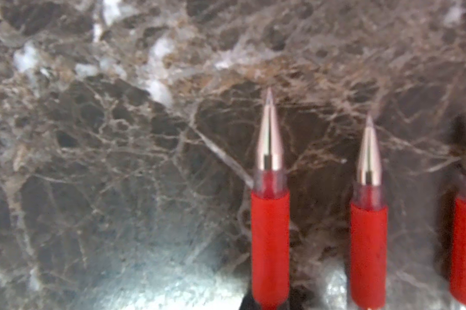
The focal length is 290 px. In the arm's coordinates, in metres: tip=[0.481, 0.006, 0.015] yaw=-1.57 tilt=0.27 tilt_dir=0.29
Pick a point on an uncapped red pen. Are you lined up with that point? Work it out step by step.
Uncapped red pen: pixel (270, 243)
Where the gripper would land: (264, 287)
Gap right in the picture: about 0.002 m
Gap up in the picture: about 0.020 m
Picture right, in the arm's axes = (cos(yaw), sin(yaw)) = (cos(-1.57), sin(-1.57)) = (0.001, -1.000)
Picture up, in the arm's axes = (-sin(yaw), cos(yaw)) = (1.000, 0.001)
Move = gap right * picture right + gap up * picture up = 0.002 * (0.001, -1.000) + 0.020 * (1.000, 0.001) = (0.020, -0.002) m
Target = tip + move = (0.481, 0.006) + (0.020, -0.002) = (0.501, 0.004) m
Distance to move = sqrt(0.020^2 + (-0.002)^2) = 0.02010 m
Lined up (within 0.02 m)? 0.02010 >= 0.02, so no
